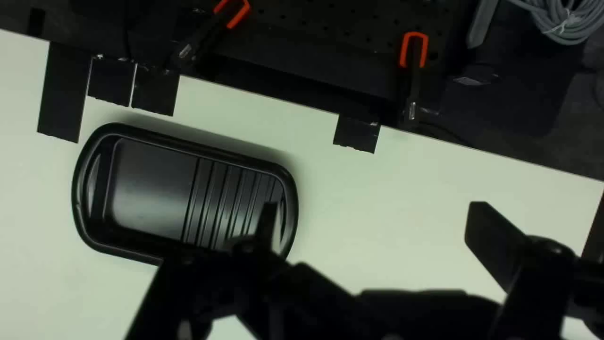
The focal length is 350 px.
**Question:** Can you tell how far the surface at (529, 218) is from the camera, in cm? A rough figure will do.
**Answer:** roughly 42 centimetres

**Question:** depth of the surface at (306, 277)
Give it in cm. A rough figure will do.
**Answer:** roughly 9 centimetres

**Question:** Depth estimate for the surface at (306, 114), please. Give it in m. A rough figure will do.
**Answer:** roughly 0.40 metres

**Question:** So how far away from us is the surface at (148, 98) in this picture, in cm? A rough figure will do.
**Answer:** roughly 40 centimetres

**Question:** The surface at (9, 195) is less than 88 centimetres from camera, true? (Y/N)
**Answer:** Y

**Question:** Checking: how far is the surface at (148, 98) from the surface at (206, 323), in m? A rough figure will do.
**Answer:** roughly 0.35 metres

